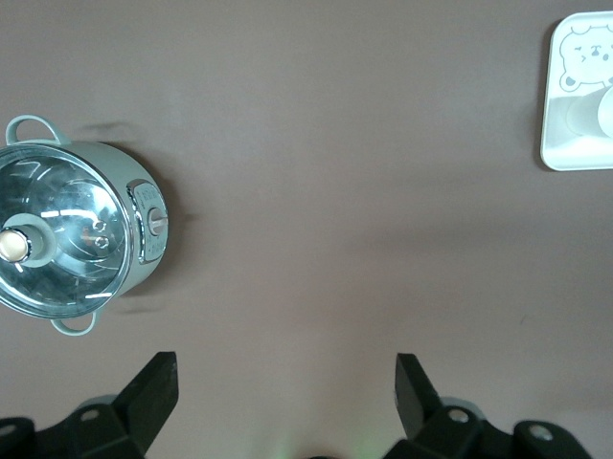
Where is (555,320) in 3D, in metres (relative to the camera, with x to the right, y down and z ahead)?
(0.424, 0.151, 0.636)

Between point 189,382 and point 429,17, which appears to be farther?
point 189,382

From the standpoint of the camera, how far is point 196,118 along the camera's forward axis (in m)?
0.583

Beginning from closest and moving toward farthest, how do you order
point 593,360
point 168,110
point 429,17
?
point 429,17
point 168,110
point 593,360

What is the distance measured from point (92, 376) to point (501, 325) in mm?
750

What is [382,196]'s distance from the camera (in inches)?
23.63

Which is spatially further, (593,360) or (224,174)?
(593,360)

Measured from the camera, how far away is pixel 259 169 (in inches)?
23.53

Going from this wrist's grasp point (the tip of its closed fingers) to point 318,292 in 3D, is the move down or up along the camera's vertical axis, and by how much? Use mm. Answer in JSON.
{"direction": "down", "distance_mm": 38}

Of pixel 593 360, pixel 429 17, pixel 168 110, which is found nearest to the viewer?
pixel 429 17

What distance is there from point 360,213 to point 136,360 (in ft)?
1.605

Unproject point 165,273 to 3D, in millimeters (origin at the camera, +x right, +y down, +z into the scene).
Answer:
(-250, 68, 642)

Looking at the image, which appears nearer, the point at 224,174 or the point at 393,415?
the point at 224,174

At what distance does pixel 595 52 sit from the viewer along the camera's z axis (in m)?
0.541

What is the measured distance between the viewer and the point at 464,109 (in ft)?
1.861

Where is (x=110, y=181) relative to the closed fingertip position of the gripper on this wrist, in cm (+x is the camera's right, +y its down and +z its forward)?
(-25.1, -13.1, 32.0)

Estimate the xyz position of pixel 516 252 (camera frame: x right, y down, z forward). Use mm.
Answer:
(344, 32, 613)

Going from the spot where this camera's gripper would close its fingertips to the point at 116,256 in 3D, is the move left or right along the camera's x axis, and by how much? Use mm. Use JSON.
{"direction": "left", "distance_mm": 271}

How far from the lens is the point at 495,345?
64.9cm

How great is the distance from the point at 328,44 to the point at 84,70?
38.0cm

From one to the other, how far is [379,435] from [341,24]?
714 mm

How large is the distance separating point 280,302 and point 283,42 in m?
0.418

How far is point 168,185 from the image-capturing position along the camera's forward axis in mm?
609

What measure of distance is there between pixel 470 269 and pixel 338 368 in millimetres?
290

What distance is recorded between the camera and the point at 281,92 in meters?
0.571

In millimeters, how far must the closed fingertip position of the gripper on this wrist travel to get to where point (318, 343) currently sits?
514

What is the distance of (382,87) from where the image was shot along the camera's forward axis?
56.5cm
